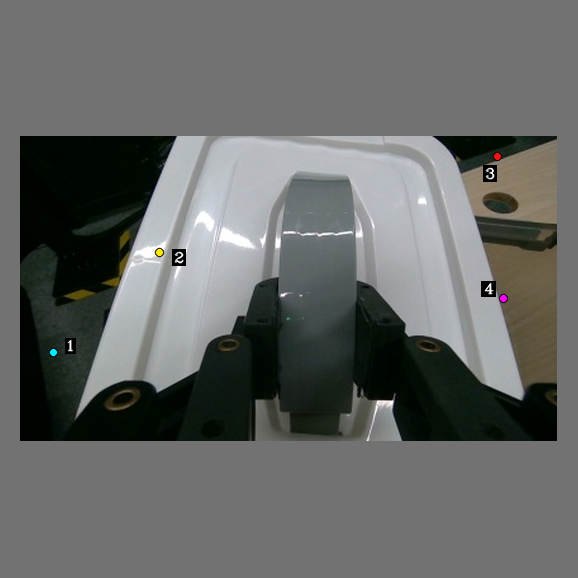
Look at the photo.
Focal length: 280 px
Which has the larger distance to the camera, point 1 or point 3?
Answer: point 3
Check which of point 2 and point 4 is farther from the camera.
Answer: point 4
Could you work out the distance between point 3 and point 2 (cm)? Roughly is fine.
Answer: 180 cm
